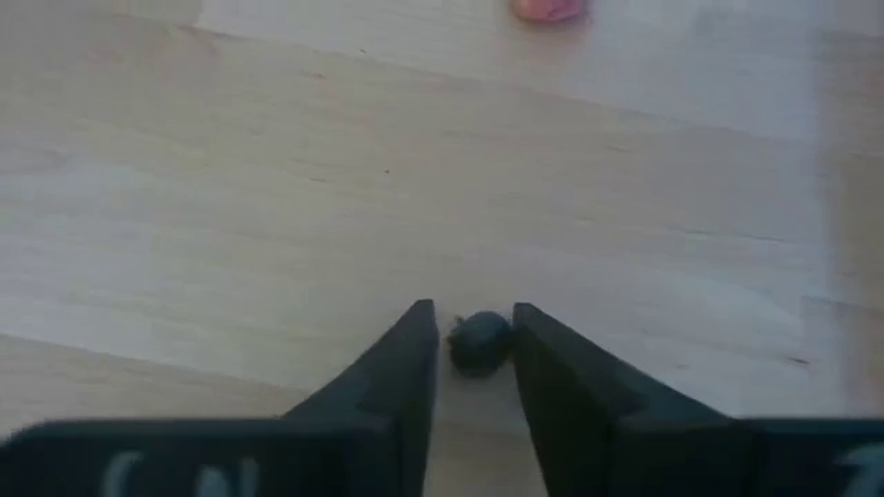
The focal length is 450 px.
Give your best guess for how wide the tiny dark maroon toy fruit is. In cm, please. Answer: 1.4cm.
